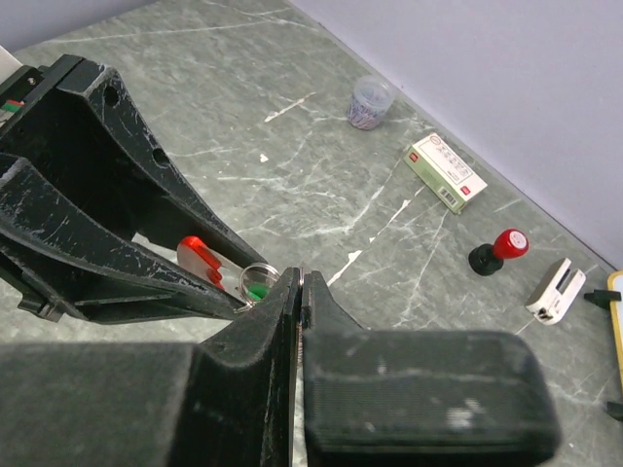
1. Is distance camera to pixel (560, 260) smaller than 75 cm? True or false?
true
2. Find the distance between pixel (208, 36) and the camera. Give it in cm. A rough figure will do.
about 59 cm
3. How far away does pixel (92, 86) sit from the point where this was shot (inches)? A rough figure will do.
about 5 in
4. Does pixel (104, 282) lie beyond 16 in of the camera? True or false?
false
